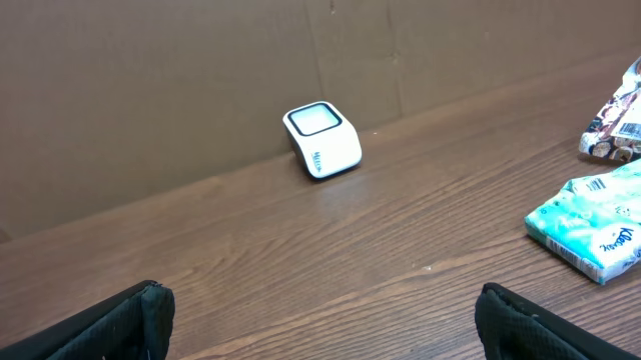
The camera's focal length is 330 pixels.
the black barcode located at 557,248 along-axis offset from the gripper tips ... 15.6 centimetres
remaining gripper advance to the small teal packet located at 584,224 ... 16.1 centimetres
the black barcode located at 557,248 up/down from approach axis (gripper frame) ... down by 10.4 centimetres
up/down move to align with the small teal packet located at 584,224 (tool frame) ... down by 8.3 centimetres
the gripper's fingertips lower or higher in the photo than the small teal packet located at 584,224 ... lower
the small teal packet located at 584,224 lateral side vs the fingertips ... right
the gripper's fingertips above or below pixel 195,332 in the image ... above
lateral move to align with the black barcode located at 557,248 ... right by 20.6 centimetres
